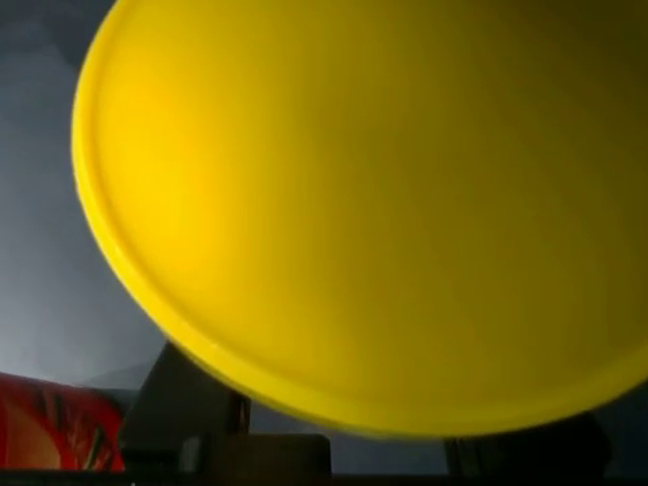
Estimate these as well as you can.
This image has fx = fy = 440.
How far off is the spot at column 66, row 400 from whoever took this picture?
1: 17.5cm
2: 8.0cm
3: 3.6cm

1: 17.5cm

Depth estimate for the spot at column 81, row 290, please.
1: 6.0cm
2: 9.5cm
3: 15.1cm
4: 24.0cm

4: 24.0cm

Along the viewing direction, how far away is the spot at column 47, row 440?
1: 28.9cm
2: 14.7cm
3: 3.8cm
4: 7.4cm

2: 14.7cm

depth of the spot at column 81, row 230
1: 58.9cm
2: 25.5cm
3: 16.8cm
4: 38.8cm

2: 25.5cm

What's the 3D distance the spot at column 22, row 124 to the spot at column 33, row 278?
1: 11.4cm
2: 3.2cm
3: 6.1cm

1: 11.4cm

